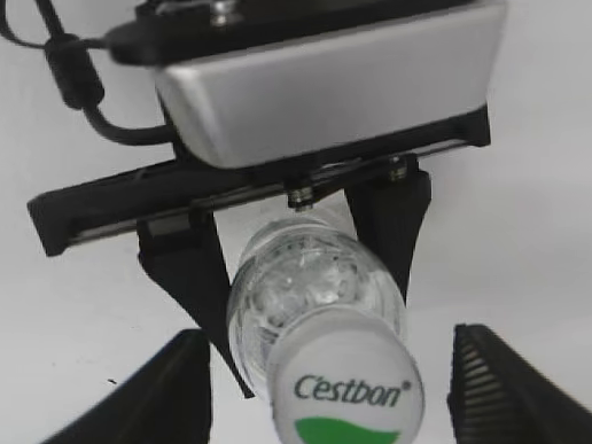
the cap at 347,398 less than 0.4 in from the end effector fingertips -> No.
